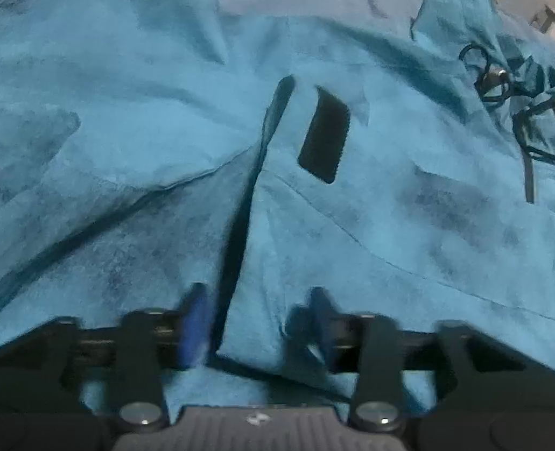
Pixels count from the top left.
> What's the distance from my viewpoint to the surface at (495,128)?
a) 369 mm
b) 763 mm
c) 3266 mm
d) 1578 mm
a
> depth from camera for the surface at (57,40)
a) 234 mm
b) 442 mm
a
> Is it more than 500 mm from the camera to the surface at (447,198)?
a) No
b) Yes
a
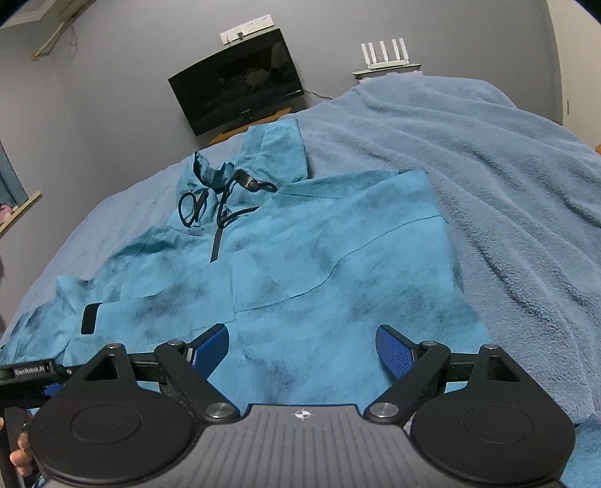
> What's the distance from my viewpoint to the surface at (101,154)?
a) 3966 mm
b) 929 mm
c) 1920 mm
c
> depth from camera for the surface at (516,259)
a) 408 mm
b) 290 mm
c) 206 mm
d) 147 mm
c
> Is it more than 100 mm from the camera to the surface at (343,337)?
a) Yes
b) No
a
